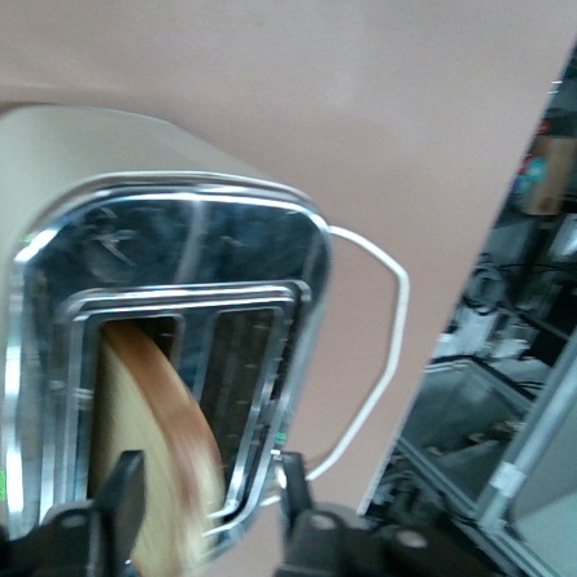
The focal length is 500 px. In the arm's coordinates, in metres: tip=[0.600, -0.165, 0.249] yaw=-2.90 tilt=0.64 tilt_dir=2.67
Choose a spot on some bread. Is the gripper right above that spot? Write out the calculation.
Bread: at (161, 438)
Spot straight below the gripper: (182, 429)
Error right in the picture ≈ -0.008 m
Error up in the picture ≈ -0.001 m
Picture right, in the arm's axes = (cos(yaw), sin(yaw)) = (cos(-2.90), sin(-2.90)) = (-0.971, -0.239)
Picture up, in the arm's axes = (-sin(yaw), cos(yaw)) = (0.239, -0.971)
Move = error right × picture right + error up × picture up = -0.008 × (-0.971, -0.239) + (-0.001) × (0.239, -0.971) = (0.008, 0.003) m
New position = tip + move = (0.600, -0.165) + (0.008, 0.003) = (0.608, -0.162) m
Length of the move = √(0.008² + 0.003²) = 0.009 m
Lined up (within 0.02 m)? 0.009 < 0.02, so yes
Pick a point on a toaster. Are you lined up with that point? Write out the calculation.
Toaster: at (26, 205)
Spot straight below the gripper: (182, 429)
Error right in the picture ≈ -0.029 m
Error up in the picture ≈ 0.072 m
Picture right, in the arm's axes = (cos(yaw), sin(yaw)) = (cos(-2.90), sin(-2.90)) = (-0.971, -0.239)
Picture up, in the arm's axes = (-sin(yaw), cos(yaw)) = (0.239, -0.971)
Move = error right × picture right + error up × picture up = -0.029 × (-0.971, -0.239) + 0.072 × (0.239, -0.971) = (0.045, -0.063) m
New position = tip + move = (0.600, -0.165) + (0.045, -0.063) = (0.645, -0.228) m
Length of the move = √(0.045² + (-0.063)²) = 0.077 m
Lined up (within 0.02 m)? 0.077 ≥ 0.02, so no
